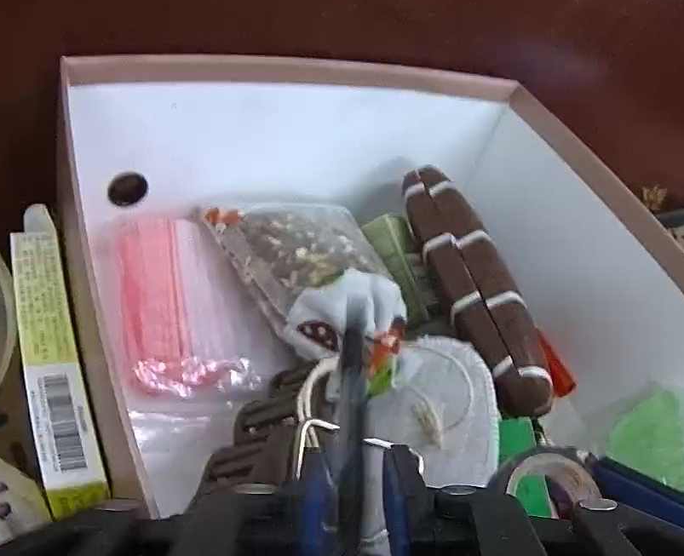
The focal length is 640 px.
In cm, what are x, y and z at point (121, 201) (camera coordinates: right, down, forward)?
(-11.1, -3.9, 30.6)

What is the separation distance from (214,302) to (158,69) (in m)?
0.11

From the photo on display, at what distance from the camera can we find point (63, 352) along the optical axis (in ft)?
0.67

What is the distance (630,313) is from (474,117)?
14.7cm

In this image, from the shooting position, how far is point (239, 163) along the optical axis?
322 mm

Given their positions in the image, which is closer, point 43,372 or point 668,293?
point 43,372

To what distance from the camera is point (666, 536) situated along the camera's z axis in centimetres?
7.7

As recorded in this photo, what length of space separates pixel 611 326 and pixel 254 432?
20.1 centimetres

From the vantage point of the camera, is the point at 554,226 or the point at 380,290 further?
the point at 554,226

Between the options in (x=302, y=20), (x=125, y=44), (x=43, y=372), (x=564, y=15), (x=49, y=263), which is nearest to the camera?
(x=43, y=372)

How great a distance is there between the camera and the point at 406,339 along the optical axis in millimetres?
299

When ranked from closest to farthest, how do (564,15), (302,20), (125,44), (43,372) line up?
(43,372) → (125,44) → (302,20) → (564,15)

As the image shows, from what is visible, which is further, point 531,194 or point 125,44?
point 531,194

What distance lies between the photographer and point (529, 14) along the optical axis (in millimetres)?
343

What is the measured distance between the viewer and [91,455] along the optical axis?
18.1 centimetres

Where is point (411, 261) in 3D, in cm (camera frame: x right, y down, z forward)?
(3.6, -0.8, 33.0)

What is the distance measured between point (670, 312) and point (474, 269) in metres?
0.10

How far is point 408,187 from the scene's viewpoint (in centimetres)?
34.9

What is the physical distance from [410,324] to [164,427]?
0.414ft

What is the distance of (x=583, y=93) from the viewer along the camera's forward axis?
411 mm

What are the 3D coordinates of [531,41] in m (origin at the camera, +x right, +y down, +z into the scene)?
(0.114, -0.145, 0.358)

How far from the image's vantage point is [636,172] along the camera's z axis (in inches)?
20.18

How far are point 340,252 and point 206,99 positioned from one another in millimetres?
97
